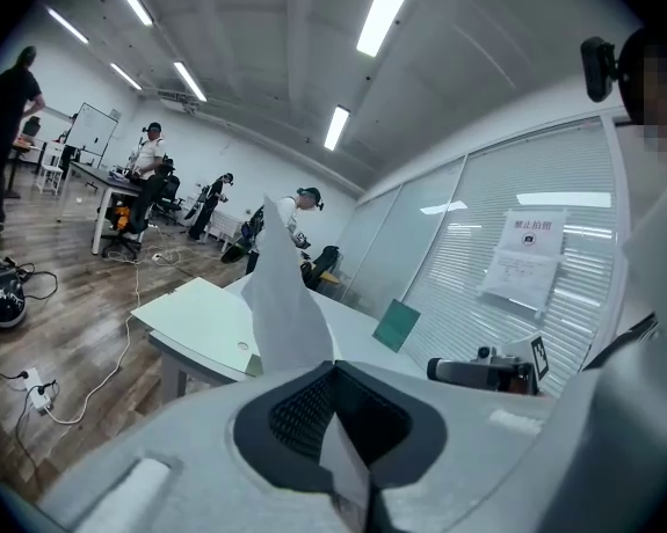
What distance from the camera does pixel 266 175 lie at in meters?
4.272

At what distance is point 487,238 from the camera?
809 millimetres

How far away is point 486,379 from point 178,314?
0.618 m

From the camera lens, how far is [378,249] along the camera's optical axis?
6.998 ft

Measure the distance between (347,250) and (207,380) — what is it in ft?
10.543

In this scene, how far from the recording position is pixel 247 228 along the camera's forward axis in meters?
1.571

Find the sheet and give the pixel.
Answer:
(282,294)

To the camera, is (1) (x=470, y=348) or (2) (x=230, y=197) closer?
(1) (x=470, y=348)

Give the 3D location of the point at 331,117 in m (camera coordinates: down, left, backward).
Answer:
(-3.414, 0.065, -3.371)

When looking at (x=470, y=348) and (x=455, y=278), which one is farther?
(x=455, y=278)

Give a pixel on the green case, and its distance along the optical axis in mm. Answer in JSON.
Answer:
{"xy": [195, 325], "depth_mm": 371}

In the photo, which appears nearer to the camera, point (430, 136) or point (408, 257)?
point (408, 257)

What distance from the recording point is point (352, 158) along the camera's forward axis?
3708 millimetres

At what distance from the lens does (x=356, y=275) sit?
2.410m

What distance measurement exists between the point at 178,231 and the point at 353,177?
172.65 inches

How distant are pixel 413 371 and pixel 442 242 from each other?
90.8 cm

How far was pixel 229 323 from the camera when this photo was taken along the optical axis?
0.455m

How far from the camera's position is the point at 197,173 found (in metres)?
3.786

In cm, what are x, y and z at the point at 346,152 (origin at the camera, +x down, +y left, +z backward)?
(-266.1, -28.5, -370.7)
